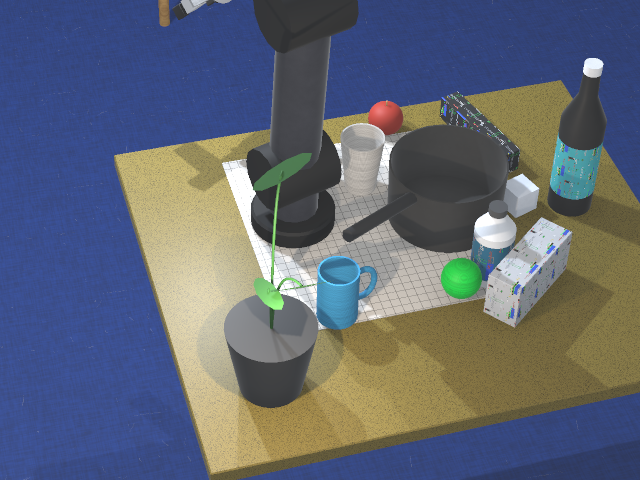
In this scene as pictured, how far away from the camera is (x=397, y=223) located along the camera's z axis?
268.9 centimetres

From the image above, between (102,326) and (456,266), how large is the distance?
1.21 m

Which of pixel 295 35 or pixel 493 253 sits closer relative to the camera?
pixel 295 35

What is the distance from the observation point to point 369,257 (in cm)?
266.1

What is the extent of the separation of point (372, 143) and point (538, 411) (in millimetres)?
578

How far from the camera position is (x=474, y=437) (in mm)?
3335

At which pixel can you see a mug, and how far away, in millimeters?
[341, 291], 2482 millimeters

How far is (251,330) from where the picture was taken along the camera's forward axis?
2.37 metres

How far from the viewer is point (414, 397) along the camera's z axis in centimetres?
244.6

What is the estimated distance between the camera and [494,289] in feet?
8.31

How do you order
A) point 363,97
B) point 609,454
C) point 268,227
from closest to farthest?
point 268,227
point 609,454
point 363,97

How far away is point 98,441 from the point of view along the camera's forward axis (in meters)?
3.30

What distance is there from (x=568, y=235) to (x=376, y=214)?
0.32 m

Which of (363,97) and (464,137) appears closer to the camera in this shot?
(464,137)

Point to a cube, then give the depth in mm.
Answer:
(520, 195), 2716 mm

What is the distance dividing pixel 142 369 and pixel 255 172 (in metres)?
0.95

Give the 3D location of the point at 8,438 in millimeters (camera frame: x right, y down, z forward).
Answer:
(-644, 410, 3303)

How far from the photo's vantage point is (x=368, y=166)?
2.71 m

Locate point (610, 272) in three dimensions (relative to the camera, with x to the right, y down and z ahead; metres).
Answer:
(0.482, 0.054, 2.652)
